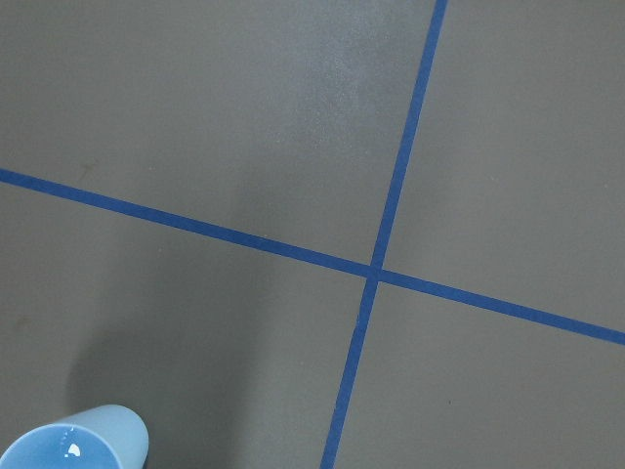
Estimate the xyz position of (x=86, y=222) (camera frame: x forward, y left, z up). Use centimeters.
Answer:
(35.6, 17.9, 0.8)

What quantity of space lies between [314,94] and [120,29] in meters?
0.17

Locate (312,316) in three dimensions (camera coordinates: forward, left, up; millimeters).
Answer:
(362, 0, -67)

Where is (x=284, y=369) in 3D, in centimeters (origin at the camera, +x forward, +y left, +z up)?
(35.5, 2.2, -10.8)

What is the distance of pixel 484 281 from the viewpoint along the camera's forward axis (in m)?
0.38

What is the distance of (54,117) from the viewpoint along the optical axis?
36.3 centimetres

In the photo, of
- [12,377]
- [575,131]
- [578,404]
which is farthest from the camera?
[575,131]

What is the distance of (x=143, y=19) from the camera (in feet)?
1.24

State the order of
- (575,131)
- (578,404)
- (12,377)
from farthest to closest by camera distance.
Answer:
(575,131) > (578,404) > (12,377)

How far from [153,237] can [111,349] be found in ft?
0.30

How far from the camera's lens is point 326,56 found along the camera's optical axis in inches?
15.17

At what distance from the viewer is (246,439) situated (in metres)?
0.35

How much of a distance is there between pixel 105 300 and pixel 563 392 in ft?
1.24

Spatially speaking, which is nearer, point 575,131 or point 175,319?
point 175,319

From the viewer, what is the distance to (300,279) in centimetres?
36.4

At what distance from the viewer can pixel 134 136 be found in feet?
1.20

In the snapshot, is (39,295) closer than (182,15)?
Yes

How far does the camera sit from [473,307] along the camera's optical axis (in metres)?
0.37

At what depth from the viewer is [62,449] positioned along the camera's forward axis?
12.51 inches

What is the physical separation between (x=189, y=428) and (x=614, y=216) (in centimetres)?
39.4

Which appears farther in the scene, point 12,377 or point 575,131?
point 575,131

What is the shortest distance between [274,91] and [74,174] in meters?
0.17

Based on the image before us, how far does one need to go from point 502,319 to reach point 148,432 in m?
0.29
